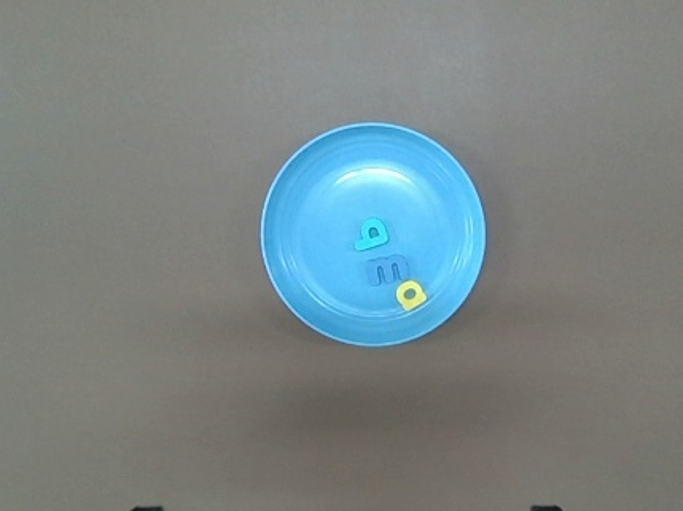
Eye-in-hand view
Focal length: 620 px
Distance of the spot at 2,244 from the lens, in cm? Answer in a sentence.
=> The spot at 2,244 has a depth from the camera of 59.6 centimeters.
Quick check: how far is the spot at 647,117 from the spot at 559,398, in cm? Answer in a sentence.
=> Measured point to point, the spot at 647,117 and the spot at 559,398 are 27.1 centimeters apart.
Find the depth of the spot at 468,328. Report lengths in cm. Answer in a sentence.
=> The camera sees the spot at 468,328 at a depth of 57.1 centimeters.
what depth is the spot at 129,166 at
Report lengths in cm. Answer in a sentence.
=> In this image, the depth of the spot at 129,166 is roughly 57.6 centimeters.
What distance separates the spot at 438,50 from the camera, in cm? Answer in a sentence.
=> The z-distance from the camera to the spot at 438,50 is 54.1 centimeters.
What's the distance to the spot at 647,117 from the camera position, in cm? Answer in a sentence.
=> The z-distance from the camera to the spot at 647,117 is 53.3 centimeters.
